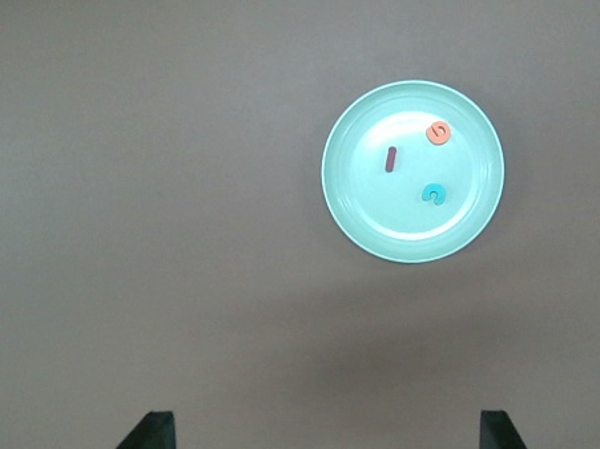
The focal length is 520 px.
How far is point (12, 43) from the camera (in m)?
0.578
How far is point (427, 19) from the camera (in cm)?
56.1
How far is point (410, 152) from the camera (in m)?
0.574
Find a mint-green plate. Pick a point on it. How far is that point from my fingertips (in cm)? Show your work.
Where the fingertips would meet: at (329, 422), depth ~ 16.4 cm
Mint-green plate: at (394, 214), depth ~ 58.2 cm
Forward = object depth - fingertip depth = 58.2 - 16.4 = 41.8 cm
Right of the fingertips ~ 4.7 cm
Down from the fingertips ~ -7.7 cm
Distance = sqrt(forward**2 + right**2 + down**2) = sqrt(41.8**2 + 4.7**2 + (-7.7)**2) = 42.8 cm
